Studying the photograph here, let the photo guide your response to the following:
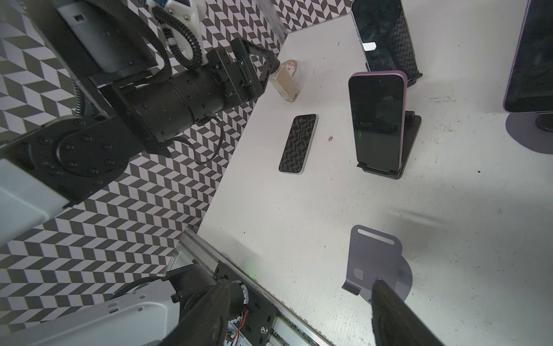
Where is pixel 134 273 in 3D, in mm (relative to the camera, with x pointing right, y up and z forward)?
(-426, -230, 520)

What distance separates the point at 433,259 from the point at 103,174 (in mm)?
388

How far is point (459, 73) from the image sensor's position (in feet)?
1.06

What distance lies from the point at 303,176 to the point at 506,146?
31.4 centimetres

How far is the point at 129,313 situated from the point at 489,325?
41.7cm

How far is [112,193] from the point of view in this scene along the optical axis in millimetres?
449

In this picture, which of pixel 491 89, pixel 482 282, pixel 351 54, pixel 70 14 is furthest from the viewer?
pixel 351 54

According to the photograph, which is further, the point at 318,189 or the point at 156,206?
the point at 156,206

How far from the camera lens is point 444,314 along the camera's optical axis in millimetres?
239

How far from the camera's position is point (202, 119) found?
0.847 feet

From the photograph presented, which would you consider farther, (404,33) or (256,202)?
(256,202)

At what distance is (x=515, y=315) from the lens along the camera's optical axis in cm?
20.9

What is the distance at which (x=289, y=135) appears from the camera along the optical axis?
1.596 feet

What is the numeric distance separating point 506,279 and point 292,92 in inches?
20.07

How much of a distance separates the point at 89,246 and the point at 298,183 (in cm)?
49.5

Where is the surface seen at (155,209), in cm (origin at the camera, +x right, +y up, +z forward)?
(-37.3, -7.1, 52.4)

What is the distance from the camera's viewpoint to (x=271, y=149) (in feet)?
1.69

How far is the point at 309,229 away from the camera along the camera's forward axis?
378mm

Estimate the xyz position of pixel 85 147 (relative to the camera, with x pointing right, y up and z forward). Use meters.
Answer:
(-0.176, 0.028, 0.164)

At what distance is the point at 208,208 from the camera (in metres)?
0.58

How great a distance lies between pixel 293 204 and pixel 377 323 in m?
0.34

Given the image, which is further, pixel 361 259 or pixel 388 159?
pixel 388 159

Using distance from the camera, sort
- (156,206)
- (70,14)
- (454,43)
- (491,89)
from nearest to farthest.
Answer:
1. (70,14)
2. (491,89)
3. (454,43)
4. (156,206)
